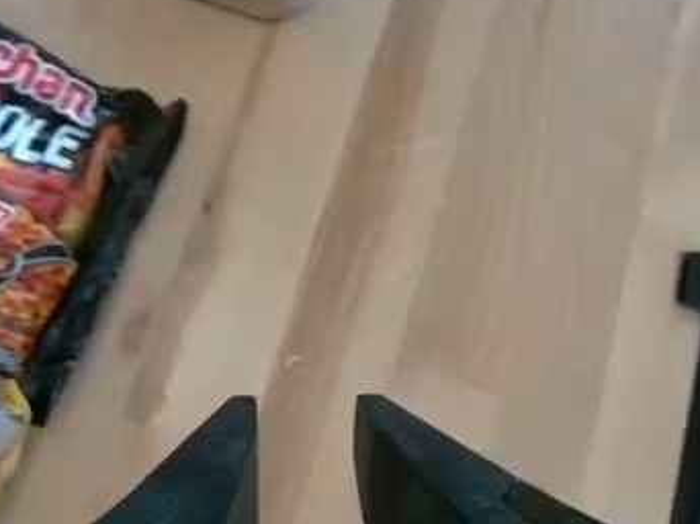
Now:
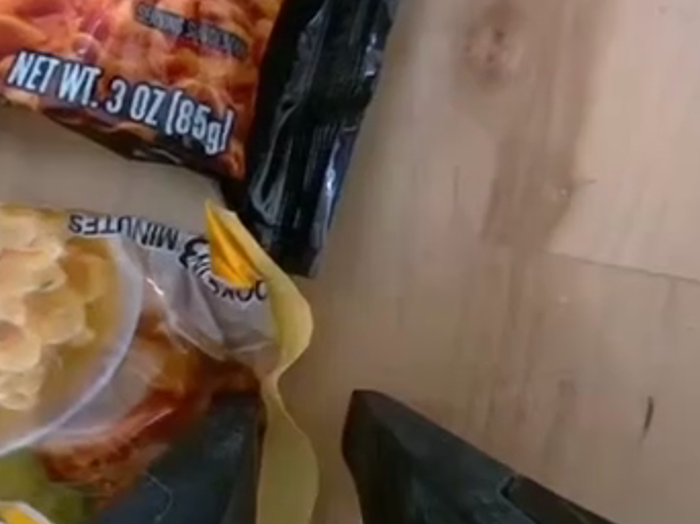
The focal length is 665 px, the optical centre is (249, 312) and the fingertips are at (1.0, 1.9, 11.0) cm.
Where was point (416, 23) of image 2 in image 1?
[107, 317]
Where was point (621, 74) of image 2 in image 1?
[186, 355]
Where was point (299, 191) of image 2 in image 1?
[44, 387]
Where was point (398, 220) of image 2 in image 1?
[87, 402]
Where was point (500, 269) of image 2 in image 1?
[128, 429]
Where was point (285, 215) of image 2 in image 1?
[36, 397]
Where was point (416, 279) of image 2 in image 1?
[92, 430]
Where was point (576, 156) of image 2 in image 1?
[165, 387]
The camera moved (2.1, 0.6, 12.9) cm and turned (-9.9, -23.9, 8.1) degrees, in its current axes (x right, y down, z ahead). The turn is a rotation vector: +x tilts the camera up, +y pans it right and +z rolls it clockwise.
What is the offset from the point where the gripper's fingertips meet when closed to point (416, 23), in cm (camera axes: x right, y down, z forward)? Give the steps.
In image 1: (107, 317)
Lens distortion: small
With the camera's turn undone = (107, 317) rotated by (9.9, 23.9, -8.1) degrees = (382, 200)
Shift in y = 200 - 23 = 177 px
Pixels from centre = 200 - 312 = -112 px
Depth = (focal length × move down - pixels from centre × move ahead) / shift = (665 × 0.6 - (-112) × 12.9) / 177 = (399 - (-1444.8)) / 177 = 1843.8 / 177 = 10.4 cm
Right of the camera = (x - centre x) × depth / focal length = (416 - 249) × 10.4 / 665 = 2.6 cm
Down from the camera = (y - centre y) × depth / focal length = (23 - 312) × 10.4 / 665 = -4.5 cm
From the fingertips = (right, down, depth) - fingertips = (2.6, -4.5, 10.4) - (1.0, 1.9, 11.0) = (1.6, -6.4, -0.6) cm
Between the fingers? no
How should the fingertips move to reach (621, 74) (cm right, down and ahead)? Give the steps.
In image 1: (186, 355)
Lens distortion: small
With the camera's turn undone = (186, 355) rotated by (9.9, 23.9, -8.1) degrees = (470, 226)
Shift in y = 226 - 74 = 152 px
Pixels from centre = 226 - 312 = -86 px
Depth = (focal length × move down - pixels from centre × move ahead) / shift = (665 × 0.6 - (-86) × 12.9) / 152 = (399 - (-1109.4)) / 152 = 1508.4 / 152 = 9.9 cm
Right of the camera = (x - centre x) × depth / focal length = (621 - 249) × 9.9 / 665 = 5.5 cm
Down from the camera = (y - centre y) × depth / focal length = (74 - 312) × 9.9 / 665 = -3.5 cm
From the fingertips = (right, down, depth) - fingertips = (5.5, -3.5, 9.9) - (1.0, 1.9, 11.0) = (4.5, -5.4, -1.1) cm
Between the fingers? no
